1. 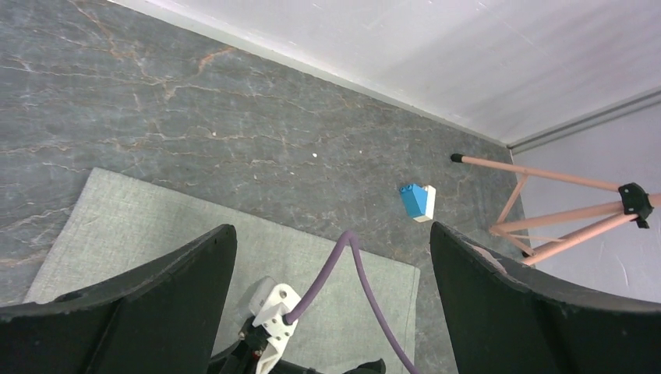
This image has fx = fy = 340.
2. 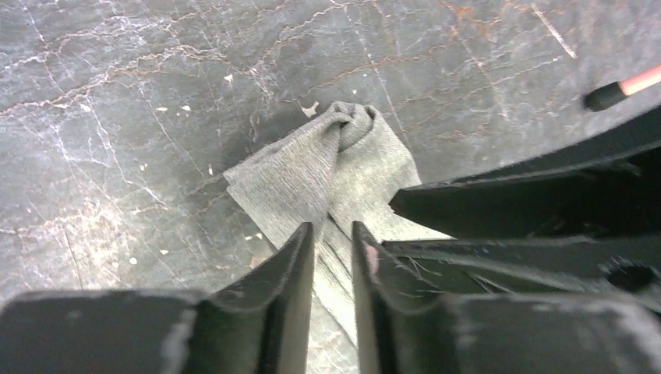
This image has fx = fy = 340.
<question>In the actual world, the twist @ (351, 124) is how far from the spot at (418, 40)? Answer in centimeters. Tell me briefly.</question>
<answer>Straight line: 9.4 centimetres.</answer>
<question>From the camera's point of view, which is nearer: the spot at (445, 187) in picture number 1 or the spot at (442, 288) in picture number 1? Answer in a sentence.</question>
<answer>The spot at (442, 288) in picture number 1 is nearer the lens.</answer>
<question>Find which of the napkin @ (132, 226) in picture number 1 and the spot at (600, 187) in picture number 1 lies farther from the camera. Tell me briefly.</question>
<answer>The spot at (600, 187) in picture number 1.</answer>
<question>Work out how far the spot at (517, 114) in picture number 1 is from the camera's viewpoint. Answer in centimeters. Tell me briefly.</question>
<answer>Roughly 80.6 centimetres from the viewpoint.</answer>
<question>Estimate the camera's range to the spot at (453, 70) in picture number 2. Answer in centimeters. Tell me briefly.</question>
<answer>Roughly 23.4 centimetres.</answer>
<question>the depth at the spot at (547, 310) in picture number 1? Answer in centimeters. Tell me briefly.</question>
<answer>Roughly 6.6 centimetres.</answer>
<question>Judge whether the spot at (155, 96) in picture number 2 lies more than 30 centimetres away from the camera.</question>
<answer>no</answer>
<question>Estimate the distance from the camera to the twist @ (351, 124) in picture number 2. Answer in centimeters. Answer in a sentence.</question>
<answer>I'd say 16.9 centimetres.</answer>
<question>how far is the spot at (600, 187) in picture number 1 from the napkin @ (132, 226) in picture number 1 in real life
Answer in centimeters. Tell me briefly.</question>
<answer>Roughly 68.9 centimetres in a straight line.</answer>
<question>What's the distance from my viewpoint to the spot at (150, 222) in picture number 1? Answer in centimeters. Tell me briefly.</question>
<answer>Roughly 38.1 centimetres from the viewpoint.</answer>
